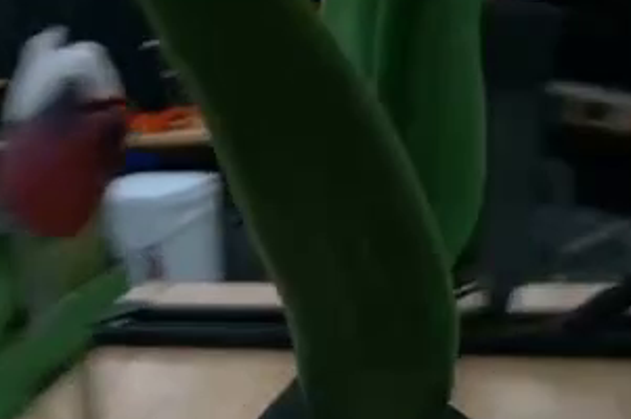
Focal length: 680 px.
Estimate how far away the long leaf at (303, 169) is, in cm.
8.0
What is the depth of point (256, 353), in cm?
71.0
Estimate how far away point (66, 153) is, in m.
0.194
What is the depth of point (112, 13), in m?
3.955
